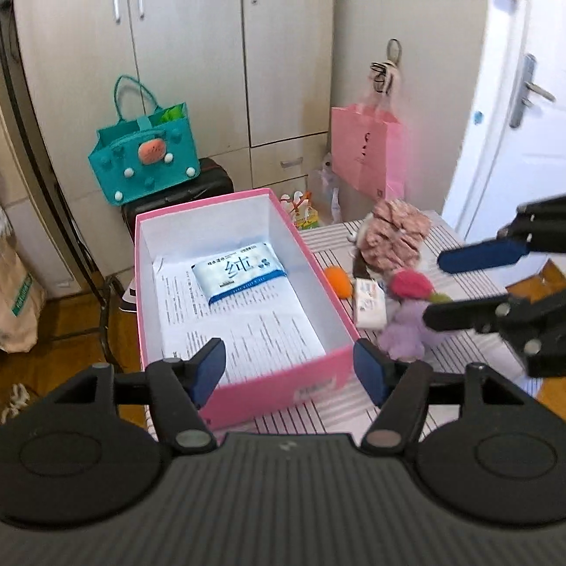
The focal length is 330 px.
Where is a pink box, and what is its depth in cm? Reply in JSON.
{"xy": [177, 234], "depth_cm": 47.3}
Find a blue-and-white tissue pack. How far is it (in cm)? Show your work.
Pixel: (240, 270)
Edges: (199, 285), (276, 256)
Size in the image = √((276 - 199)² + (285 - 256)²) = 82 px
Real size ≈ 12.5 cm
Depth = focal length × real size / size in the image = 330 × 12.5 / 82 = 50.3 cm
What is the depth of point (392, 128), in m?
0.810
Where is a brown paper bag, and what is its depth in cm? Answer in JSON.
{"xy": [18, 309], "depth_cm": 85.6}
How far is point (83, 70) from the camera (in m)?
0.688
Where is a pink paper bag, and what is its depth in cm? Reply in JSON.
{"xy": [368, 158], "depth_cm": 95.1}
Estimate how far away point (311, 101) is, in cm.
113.6
